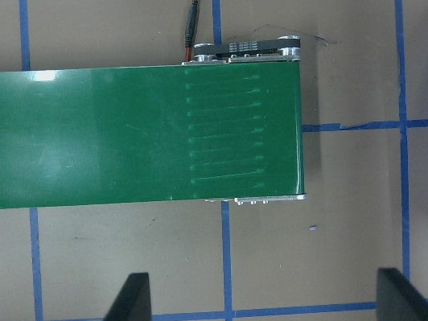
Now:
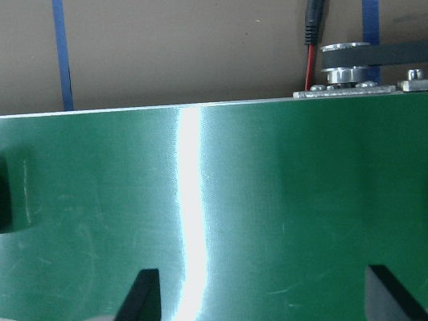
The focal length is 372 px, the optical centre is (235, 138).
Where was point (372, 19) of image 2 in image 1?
[218, 37]
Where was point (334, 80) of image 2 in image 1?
[200, 61]
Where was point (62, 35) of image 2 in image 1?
[25, 31]
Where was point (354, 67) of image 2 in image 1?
[209, 55]
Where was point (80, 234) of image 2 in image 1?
[52, 144]
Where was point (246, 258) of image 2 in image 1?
[157, 146]
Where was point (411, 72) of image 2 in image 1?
[232, 55]
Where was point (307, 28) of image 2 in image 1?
[186, 38]
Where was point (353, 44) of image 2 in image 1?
[209, 44]
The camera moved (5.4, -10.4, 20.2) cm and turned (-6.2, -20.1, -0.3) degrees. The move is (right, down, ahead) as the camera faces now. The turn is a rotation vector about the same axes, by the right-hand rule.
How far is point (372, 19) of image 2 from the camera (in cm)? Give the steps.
In image 1: (218, 37)
Lens distortion: small
Corrected for the turn = (218, 37) rotated by (6.2, 20.1, 0.3) degrees = (355, -14)
Parallax in y = -14 - 19 = -33 px
Pixels from centre = -14 - 138 = -152 px
Depth = (focal length * move down - pixels from centre * move ahead) / parallax = (372 * (-10.4) - (-152) * 20.2) / (-33) = (-3868.8 - (-3070.4)) / (-33) = -798.4 / (-33) = 24.2 cm
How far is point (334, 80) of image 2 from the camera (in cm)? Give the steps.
In image 1: (200, 61)
Lens distortion: small
Corrected for the turn = (200, 61) rotated by (6.2, 20.1, 0.3) degrees = (334, 15)
Parallax in y = 15 - 80 = -65 px
Pixels from centre = 15 - 138 = -123 px
Depth = (focal length * move down - pixels from centre * move ahead) / parallax = (372 * (-10.4) - (-123) * 20.2) / (-65) = (-3868.8 - (-2484.6)) / (-65) = -1384.2 / (-65) = 21.3 cm
